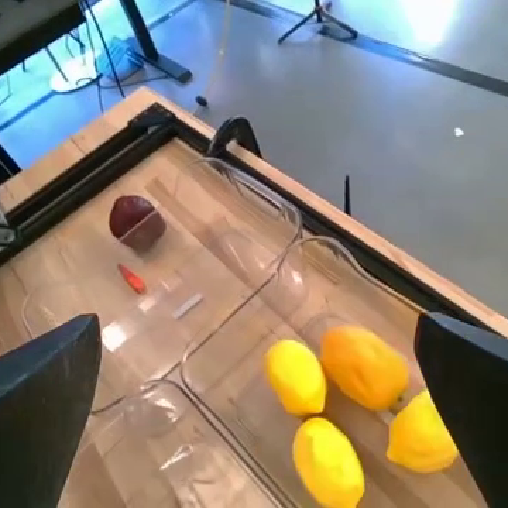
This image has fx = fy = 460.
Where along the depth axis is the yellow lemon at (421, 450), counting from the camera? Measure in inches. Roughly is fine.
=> 13 in
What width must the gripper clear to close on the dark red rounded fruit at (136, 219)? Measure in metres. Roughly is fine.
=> 0.07 m
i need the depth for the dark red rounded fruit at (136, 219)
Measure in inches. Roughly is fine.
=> 22 in
